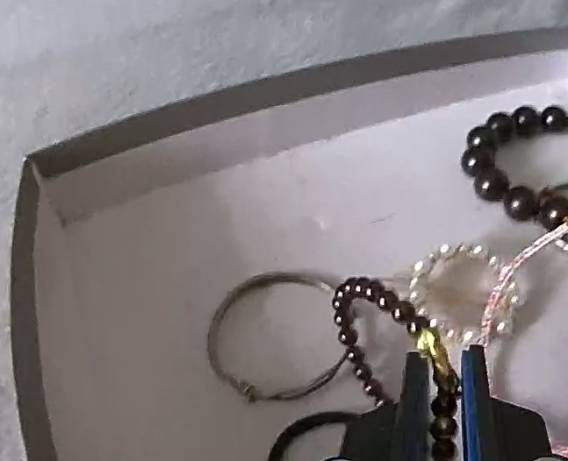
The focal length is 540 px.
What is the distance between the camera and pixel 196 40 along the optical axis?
32.4 cm

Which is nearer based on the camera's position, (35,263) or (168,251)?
(35,263)

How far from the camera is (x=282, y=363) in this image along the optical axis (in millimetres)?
167

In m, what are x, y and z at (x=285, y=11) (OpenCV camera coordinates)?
(-0.005, -0.146, 0.347)

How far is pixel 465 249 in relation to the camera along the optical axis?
0.594 feet

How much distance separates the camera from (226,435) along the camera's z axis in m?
0.151

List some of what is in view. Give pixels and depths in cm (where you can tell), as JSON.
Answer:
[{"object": "black hair band", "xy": [310, 446]}, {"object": "black bead bracelet", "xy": [538, 166]}, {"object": "white jewelry tray", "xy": [125, 183], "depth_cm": 21.7}, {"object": "pearl bracelet", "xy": [463, 288]}, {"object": "dark red bead bracelet", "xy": [363, 323]}]

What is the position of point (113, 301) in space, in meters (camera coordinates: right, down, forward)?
(-0.063, 0.024, 0.188)

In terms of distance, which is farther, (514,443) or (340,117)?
(340,117)

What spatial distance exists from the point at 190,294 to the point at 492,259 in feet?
0.351

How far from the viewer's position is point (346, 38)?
31.8cm

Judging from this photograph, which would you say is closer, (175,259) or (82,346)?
(82,346)

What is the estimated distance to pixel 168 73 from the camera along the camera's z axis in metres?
0.300

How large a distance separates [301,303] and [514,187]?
0.309 feet

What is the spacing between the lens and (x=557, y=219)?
187 mm

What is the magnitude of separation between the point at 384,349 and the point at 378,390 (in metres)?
0.017

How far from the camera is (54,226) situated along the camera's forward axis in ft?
0.667

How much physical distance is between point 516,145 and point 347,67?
0.281 ft
